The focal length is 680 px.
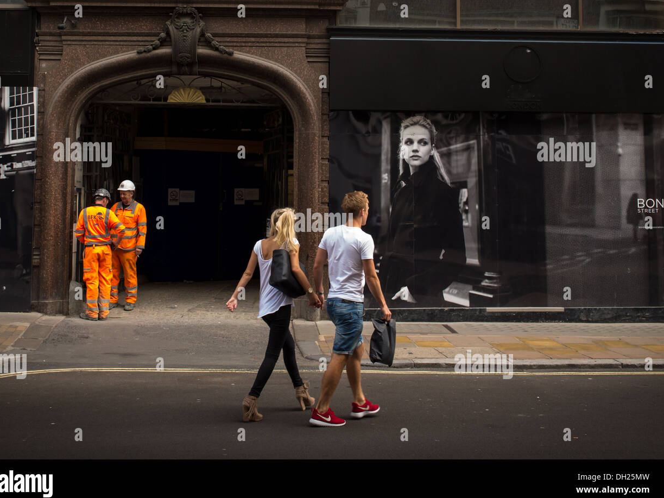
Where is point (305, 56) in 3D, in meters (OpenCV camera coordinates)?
(-0.44, -3.21, 11.38)

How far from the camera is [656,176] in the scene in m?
11.7

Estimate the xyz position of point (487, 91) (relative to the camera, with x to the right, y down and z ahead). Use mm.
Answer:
(2576, -2613, 11375)

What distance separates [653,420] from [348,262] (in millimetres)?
2916

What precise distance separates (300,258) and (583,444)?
709 centimetres

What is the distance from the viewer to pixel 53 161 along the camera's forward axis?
11.1m

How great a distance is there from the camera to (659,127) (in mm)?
11741

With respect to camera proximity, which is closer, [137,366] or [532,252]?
[137,366]

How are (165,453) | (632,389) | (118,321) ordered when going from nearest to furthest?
1. (165,453)
2. (632,389)
3. (118,321)

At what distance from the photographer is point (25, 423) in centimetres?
552

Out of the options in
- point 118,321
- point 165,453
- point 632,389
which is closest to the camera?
point 165,453

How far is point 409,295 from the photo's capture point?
1145cm

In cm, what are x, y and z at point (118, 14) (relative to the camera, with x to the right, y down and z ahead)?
(-350, -384, 1118)

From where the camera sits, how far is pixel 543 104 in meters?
11.5

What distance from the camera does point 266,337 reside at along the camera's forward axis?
10145 millimetres

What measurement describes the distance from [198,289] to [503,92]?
23.1 ft

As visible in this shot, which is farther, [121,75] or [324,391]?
[121,75]

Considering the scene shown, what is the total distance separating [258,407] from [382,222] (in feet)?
18.5

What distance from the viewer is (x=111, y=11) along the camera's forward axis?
36.5ft

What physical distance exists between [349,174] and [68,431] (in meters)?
7.04

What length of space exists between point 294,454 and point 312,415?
81 centimetres

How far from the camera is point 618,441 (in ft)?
17.0
